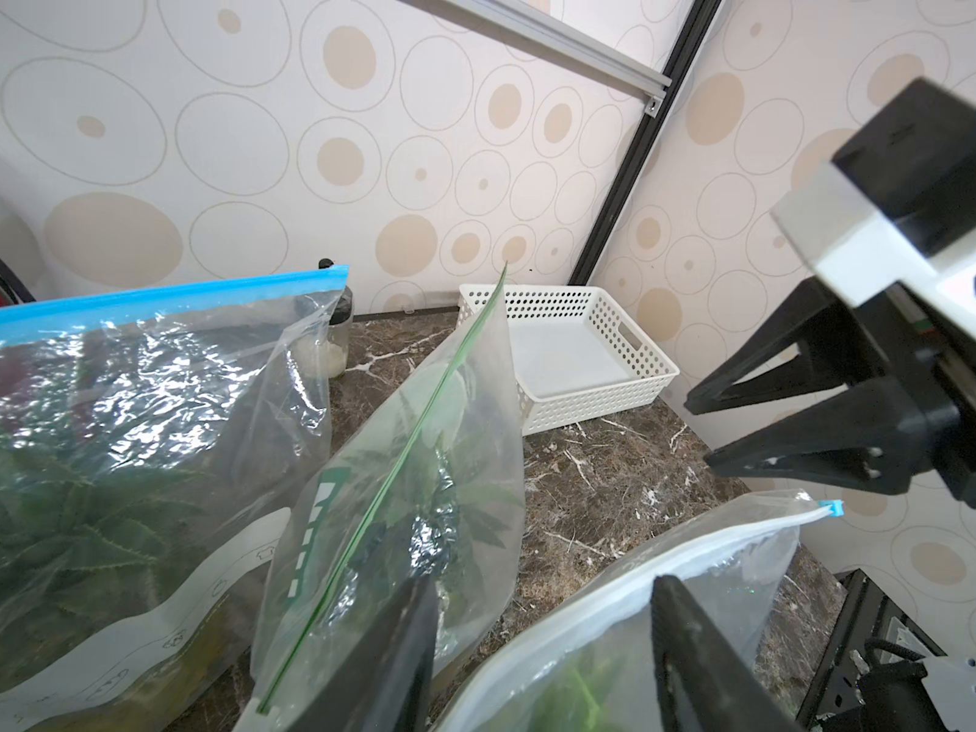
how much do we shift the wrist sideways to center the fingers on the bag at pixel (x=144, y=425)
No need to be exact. left 16 centimetres
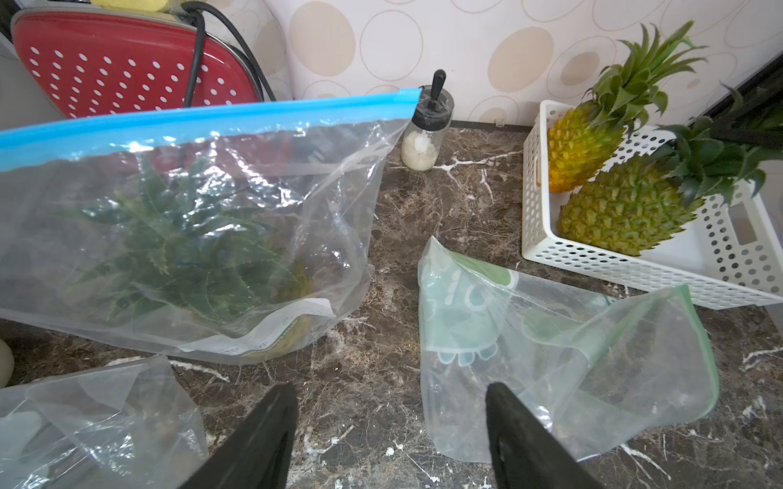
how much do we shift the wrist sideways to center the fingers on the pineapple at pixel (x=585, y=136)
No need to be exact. right 28 centimetres
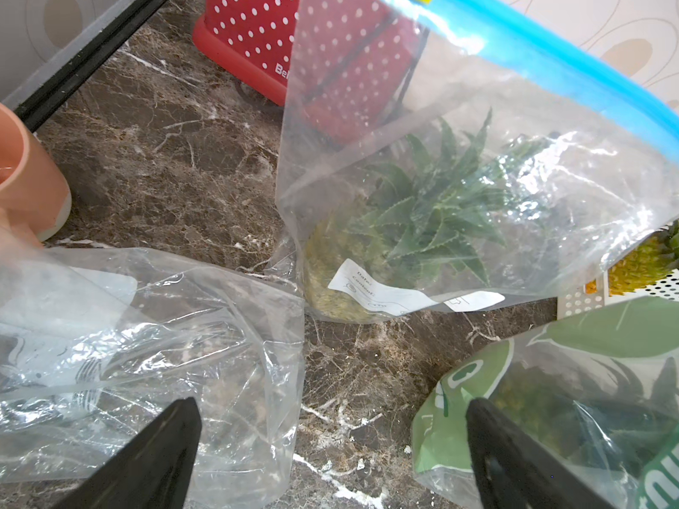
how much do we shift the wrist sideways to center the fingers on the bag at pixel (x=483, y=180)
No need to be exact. right 7 centimetres
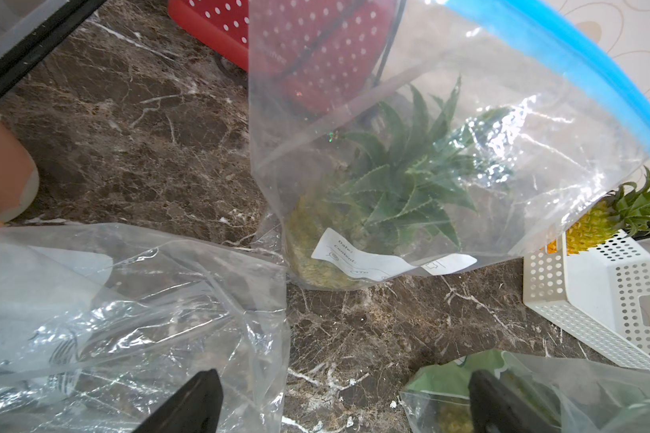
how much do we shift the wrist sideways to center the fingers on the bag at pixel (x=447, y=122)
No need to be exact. right 4 centimetres
